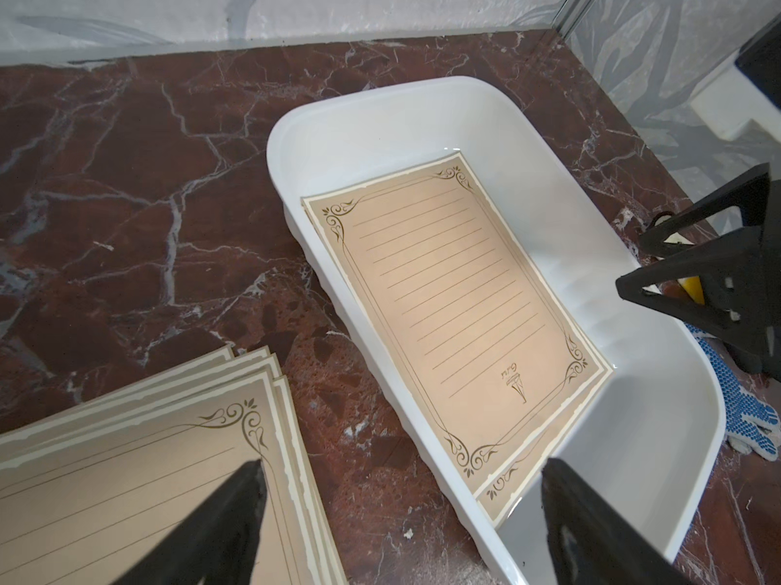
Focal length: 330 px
Question: What's the z-distance of the paper at pixel (494, 356) from the camera?
[A] 0.284 meters
[B] 0.452 meters
[C] 1.147 meters
[D] 0.720 meters
Answer: [A] 0.284 meters

Question: right shift needed to reach the paper at pixel (494, 356)?
[A] No
[B] Yes
Answer: [B] Yes

